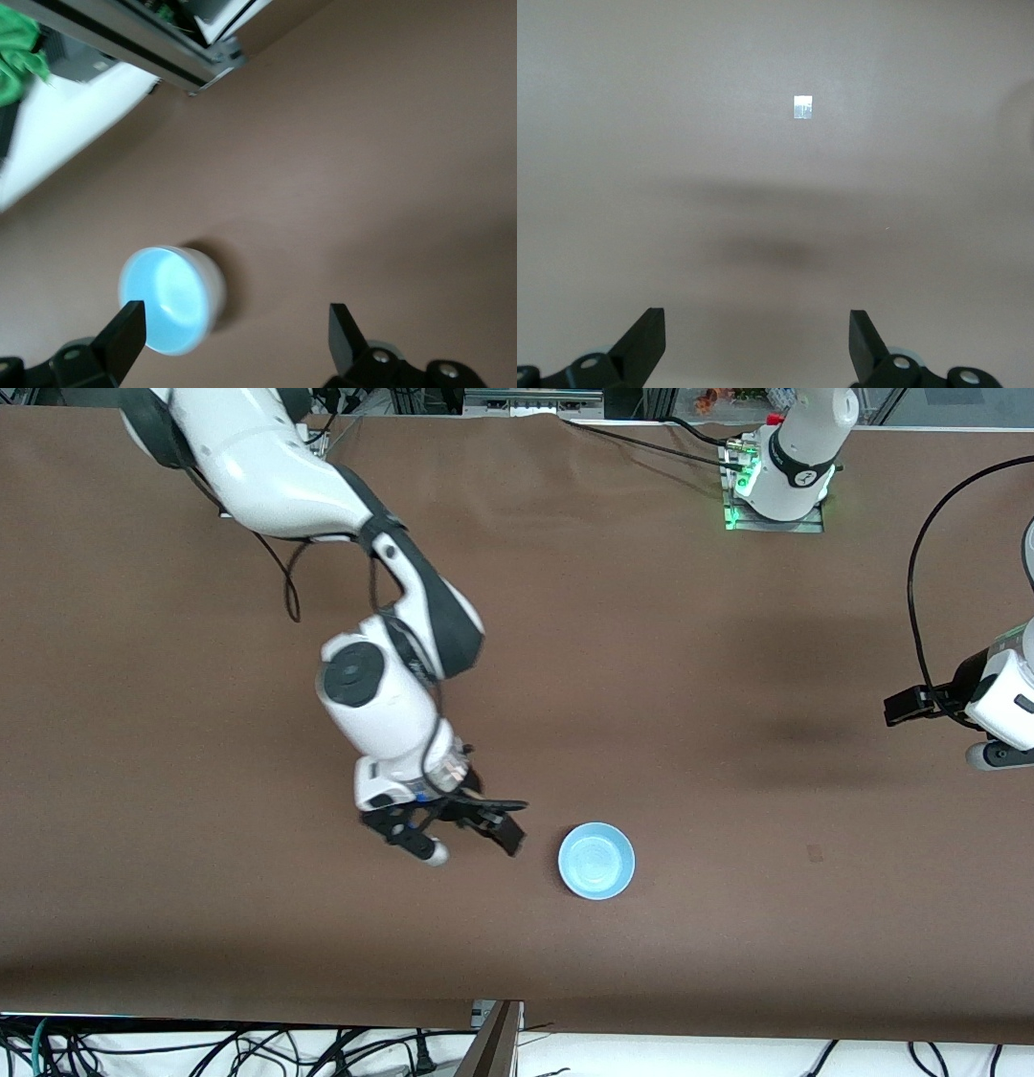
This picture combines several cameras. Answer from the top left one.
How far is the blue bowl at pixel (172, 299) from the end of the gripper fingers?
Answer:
The blue bowl at pixel (172, 299) is 26.1cm away.
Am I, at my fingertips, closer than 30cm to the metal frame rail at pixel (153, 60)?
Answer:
Yes.
